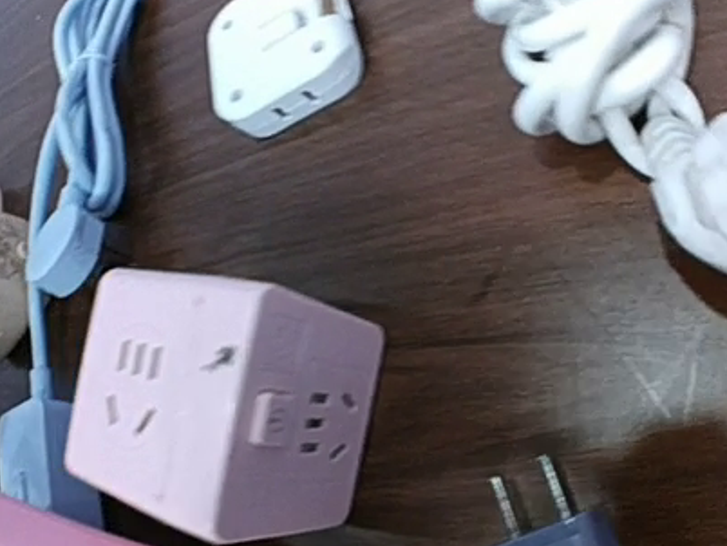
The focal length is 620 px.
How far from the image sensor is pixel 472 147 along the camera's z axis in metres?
0.181

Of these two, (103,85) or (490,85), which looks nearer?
(490,85)

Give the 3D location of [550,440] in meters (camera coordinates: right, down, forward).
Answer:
(0.048, 0.042, 0.148)

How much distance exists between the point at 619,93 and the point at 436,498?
113mm

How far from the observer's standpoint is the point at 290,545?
0.575 feet

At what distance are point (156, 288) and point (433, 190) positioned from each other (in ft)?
0.284

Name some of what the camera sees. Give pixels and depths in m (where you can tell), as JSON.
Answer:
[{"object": "blue cable", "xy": [85, 85]}, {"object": "pink cube socket", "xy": [225, 402], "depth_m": 0.125}, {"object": "white adapter", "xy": [281, 49], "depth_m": 0.211}, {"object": "white coiled cable", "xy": [601, 13]}]

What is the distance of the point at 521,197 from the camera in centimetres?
17.0

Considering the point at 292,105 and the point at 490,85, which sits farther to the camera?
the point at 292,105

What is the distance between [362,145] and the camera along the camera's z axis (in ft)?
0.663

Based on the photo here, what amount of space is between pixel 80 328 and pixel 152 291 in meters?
0.133

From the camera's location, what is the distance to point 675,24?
13.2 cm

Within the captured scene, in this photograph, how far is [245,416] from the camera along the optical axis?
0.414 ft

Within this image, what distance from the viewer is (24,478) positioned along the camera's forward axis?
20.8 centimetres

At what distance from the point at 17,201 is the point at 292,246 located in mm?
213

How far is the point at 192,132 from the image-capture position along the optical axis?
0.248 metres

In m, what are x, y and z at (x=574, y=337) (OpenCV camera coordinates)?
(0.055, 0.016, 0.152)
